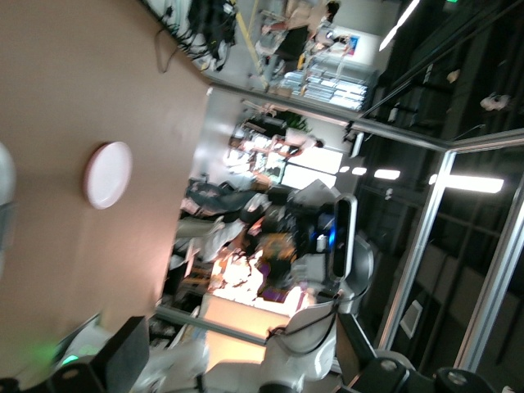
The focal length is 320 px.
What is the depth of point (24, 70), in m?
0.547
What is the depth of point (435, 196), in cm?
149.8
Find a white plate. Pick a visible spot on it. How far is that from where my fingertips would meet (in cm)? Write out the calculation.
Where the fingertips would meet: pixel (244, 320), depth ~ 16.4 cm
White plate: pixel (108, 171), depth ~ 86.9 cm
Forward = object depth - fingertip depth = 86.9 - 16.4 = 70.5 cm
Right of the fingertips ~ -41.9 cm
Down from the fingertips ~ -14.1 cm
Total distance = sqrt(forward**2 + right**2 + down**2) = sqrt(70.5**2 + (-41.9)**2 + (-14.1)**2) = 83.2 cm
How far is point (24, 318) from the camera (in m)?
0.708
